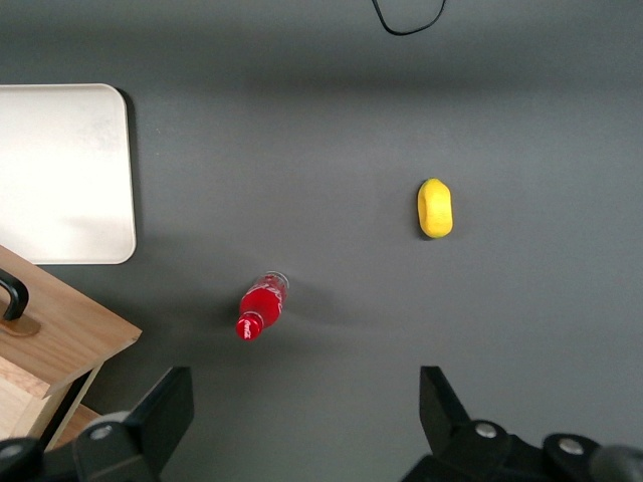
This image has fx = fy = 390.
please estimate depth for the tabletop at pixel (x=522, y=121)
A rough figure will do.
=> 57cm
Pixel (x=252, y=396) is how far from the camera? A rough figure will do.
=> 63cm
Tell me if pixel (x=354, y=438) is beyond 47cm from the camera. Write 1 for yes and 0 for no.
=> 1
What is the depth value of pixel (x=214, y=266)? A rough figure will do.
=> 61cm
